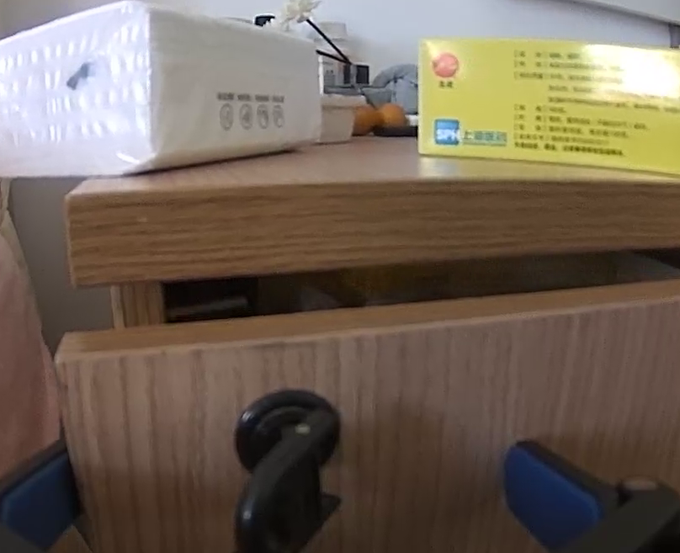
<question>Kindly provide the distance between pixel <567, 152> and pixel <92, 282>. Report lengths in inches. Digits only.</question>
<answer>7.5</answer>
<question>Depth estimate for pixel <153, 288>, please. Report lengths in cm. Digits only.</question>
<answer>16.7</answer>
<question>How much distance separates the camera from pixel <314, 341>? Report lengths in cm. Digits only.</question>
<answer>12.4</answer>
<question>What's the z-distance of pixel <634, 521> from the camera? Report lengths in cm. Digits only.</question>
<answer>8.2</answer>
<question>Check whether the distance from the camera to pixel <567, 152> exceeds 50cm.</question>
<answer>no</answer>
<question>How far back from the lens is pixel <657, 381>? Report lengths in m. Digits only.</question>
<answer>0.153</answer>
